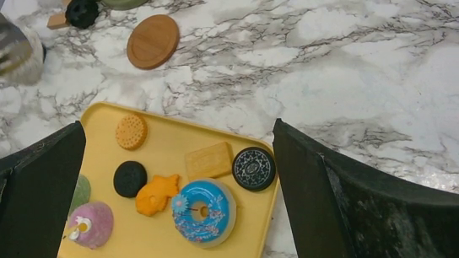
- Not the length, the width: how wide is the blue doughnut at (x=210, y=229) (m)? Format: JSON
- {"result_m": 0.065}
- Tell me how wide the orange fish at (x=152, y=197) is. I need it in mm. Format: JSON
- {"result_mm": 31}
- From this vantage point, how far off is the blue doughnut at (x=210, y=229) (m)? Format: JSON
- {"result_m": 0.328}
